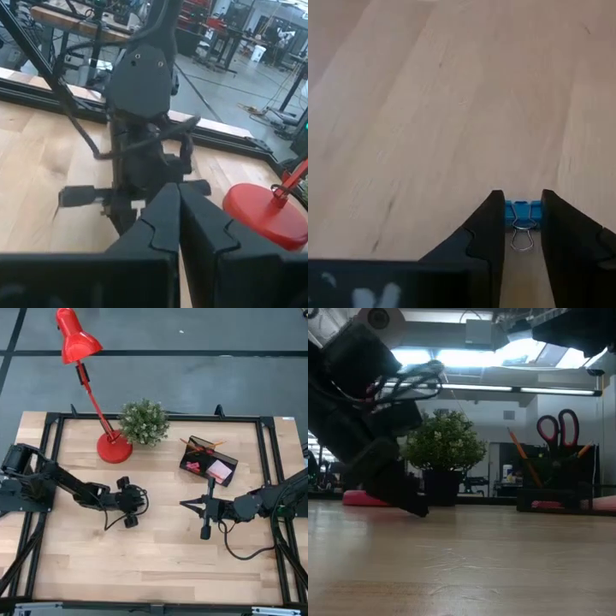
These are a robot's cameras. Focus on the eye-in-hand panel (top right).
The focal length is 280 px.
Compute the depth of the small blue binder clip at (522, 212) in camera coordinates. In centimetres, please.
10.3 centimetres
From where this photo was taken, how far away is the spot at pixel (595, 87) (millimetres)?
131 millimetres
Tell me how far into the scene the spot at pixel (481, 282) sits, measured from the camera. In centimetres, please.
4.8 centimetres
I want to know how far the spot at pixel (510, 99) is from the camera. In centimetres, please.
13.7 centimetres
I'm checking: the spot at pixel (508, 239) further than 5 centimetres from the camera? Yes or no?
yes
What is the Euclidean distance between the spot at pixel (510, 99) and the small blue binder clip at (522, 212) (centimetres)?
6.0 centimetres
